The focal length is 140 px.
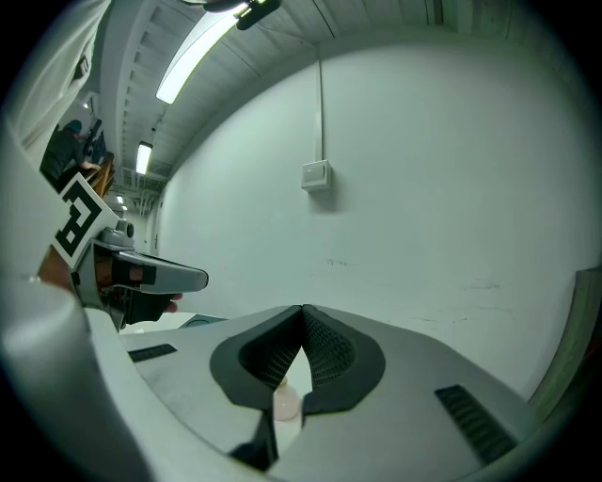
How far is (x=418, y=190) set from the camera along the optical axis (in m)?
0.31

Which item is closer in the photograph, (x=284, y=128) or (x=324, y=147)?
(x=324, y=147)

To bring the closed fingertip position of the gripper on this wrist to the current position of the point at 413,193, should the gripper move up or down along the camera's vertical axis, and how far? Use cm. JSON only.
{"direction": "up", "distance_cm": 17.5}

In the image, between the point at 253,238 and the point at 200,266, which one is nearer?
the point at 253,238

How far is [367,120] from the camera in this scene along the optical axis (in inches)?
15.06

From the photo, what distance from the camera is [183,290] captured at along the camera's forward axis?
126 millimetres

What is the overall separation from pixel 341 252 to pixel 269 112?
0.87 meters

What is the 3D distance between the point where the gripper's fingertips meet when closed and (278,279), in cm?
42.5

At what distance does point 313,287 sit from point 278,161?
52.4cm

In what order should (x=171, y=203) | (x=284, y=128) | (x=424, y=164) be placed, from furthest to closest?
1. (x=171, y=203)
2. (x=284, y=128)
3. (x=424, y=164)

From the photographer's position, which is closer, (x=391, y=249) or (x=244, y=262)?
(x=391, y=249)

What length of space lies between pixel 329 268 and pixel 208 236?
32.85 inches

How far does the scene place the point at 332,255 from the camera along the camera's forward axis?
420 mm

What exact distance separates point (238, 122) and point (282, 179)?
791mm

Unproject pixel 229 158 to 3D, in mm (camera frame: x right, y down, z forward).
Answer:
(-467, -526, 804)

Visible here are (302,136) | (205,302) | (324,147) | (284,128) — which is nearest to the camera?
(324,147)

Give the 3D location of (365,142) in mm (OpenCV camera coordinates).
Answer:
(209, -312, 386)

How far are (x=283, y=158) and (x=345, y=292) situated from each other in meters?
0.56

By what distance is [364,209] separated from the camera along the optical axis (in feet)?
1.25

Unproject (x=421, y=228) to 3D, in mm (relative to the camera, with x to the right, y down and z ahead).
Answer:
(312, -27, 302)

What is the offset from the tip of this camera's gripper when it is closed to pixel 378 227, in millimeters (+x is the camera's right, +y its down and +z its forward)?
(219, -84, 253)

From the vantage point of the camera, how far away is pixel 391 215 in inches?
13.52

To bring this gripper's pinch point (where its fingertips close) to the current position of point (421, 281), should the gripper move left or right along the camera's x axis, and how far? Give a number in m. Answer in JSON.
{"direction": "right", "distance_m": 0.316}

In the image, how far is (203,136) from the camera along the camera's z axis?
50.12 inches

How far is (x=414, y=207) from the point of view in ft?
1.03

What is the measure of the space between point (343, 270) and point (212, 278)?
2.644 feet

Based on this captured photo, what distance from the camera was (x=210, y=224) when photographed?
0.85 meters
